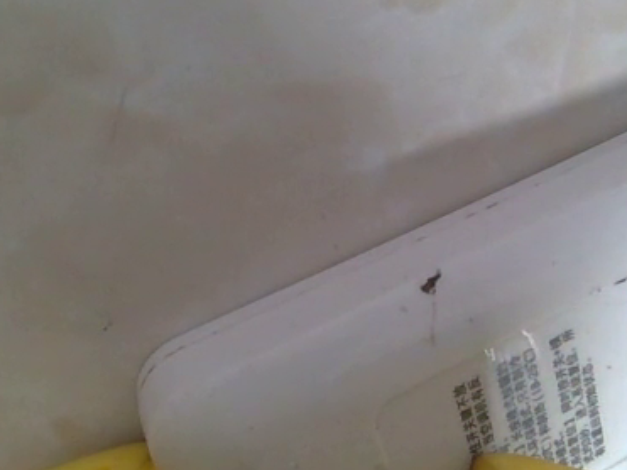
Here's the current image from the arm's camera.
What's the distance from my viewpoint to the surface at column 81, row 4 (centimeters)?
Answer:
Roughly 7.1 centimeters from the viewpoint.
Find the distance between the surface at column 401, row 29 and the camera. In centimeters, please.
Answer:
Around 8.5 centimeters.
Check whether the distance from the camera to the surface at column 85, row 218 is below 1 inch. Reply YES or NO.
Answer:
NO
